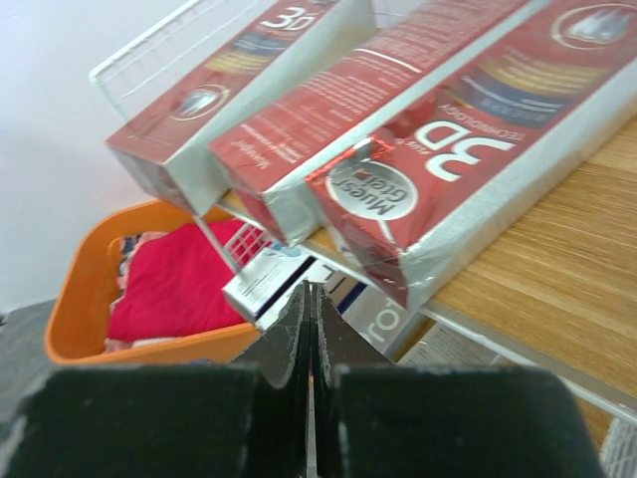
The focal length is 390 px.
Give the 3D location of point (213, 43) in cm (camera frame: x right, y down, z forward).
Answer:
(-6.8, -12.9, 25.4)

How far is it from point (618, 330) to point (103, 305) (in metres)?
0.705

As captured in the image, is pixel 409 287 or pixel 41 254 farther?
pixel 41 254

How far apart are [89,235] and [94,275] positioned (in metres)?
0.067

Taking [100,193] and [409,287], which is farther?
[100,193]

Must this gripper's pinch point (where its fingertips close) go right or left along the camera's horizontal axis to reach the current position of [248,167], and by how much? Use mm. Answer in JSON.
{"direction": "left", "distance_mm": 27}

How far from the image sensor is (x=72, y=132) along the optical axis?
0.552m

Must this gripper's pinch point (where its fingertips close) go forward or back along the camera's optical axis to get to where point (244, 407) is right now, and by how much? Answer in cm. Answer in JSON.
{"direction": "back", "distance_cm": 11.6}

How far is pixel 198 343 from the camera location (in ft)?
1.573

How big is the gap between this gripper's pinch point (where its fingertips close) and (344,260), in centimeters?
3.1

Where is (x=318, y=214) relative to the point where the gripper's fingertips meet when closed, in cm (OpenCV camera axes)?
(0.3, -3.2, 2.5)

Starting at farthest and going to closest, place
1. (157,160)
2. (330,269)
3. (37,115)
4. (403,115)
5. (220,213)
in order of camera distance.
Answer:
(220,213), (37,115), (330,269), (157,160), (403,115)

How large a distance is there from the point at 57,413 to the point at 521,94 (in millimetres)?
172

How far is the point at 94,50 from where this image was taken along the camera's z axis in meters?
0.472

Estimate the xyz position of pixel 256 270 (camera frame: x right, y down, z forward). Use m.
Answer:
(-0.054, 0.027, 0.346)

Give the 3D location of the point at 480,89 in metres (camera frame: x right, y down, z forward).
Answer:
(0.067, -0.062, 0.158)

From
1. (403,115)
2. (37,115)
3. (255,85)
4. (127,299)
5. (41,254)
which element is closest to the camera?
(403,115)

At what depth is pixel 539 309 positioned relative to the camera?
5.34 inches

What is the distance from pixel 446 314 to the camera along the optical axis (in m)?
0.149

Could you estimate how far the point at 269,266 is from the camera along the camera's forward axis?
34.5 cm

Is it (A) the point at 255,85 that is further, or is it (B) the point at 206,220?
(B) the point at 206,220

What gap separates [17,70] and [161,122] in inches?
16.83

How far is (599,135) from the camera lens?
0.160 meters

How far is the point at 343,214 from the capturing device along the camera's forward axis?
138 millimetres

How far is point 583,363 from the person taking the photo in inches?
4.81

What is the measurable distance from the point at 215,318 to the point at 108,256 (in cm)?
28.4

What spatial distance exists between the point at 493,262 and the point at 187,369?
14.2 centimetres
